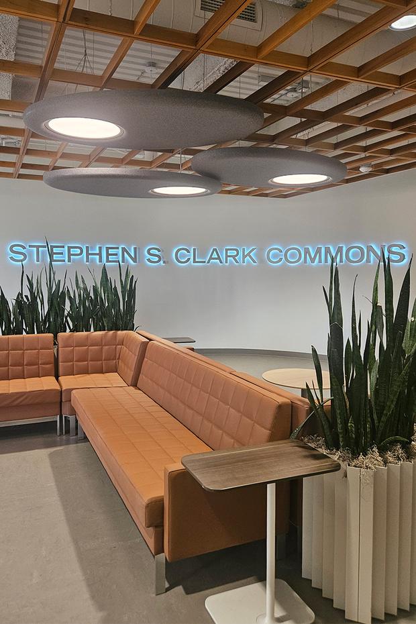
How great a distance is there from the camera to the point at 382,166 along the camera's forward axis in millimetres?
6395

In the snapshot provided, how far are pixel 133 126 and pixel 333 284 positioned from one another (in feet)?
4.90

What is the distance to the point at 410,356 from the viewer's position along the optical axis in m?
2.09

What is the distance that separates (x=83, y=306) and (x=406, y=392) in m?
3.86

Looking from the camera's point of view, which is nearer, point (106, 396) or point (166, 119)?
point (166, 119)

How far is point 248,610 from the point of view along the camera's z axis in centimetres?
205

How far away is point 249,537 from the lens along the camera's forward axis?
2342mm

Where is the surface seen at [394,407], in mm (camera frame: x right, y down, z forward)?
(829, 424, 2164)

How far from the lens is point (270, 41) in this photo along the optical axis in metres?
2.78

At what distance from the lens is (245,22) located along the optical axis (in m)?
3.49

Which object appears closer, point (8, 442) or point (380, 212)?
point (8, 442)

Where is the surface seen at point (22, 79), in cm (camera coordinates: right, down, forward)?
(-166, -208, 436)

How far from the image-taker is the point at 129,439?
300cm

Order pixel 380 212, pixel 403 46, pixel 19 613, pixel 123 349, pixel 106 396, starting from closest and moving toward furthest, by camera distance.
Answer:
pixel 19 613 → pixel 403 46 → pixel 106 396 → pixel 123 349 → pixel 380 212

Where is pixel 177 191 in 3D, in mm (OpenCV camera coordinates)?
(-320, -1261, 5105)

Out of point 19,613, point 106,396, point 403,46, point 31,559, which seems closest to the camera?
point 19,613

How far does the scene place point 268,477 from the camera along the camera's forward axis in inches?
69.0

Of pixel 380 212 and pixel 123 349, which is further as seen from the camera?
pixel 380 212

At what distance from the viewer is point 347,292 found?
7.65 meters

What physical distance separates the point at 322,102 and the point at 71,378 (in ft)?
12.4

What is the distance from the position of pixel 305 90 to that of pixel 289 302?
407cm

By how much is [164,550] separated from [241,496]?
424 mm

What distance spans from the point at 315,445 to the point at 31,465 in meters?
2.38
